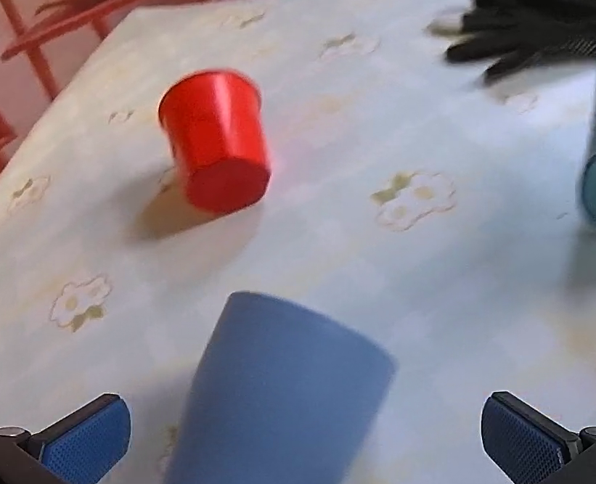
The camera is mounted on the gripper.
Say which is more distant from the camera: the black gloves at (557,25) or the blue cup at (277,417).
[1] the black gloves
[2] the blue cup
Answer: [1] the black gloves
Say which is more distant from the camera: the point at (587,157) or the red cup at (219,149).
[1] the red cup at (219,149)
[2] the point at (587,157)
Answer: [1] the red cup at (219,149)
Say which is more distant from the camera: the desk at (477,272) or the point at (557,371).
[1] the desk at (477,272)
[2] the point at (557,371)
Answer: [1] the desk at (477,272)
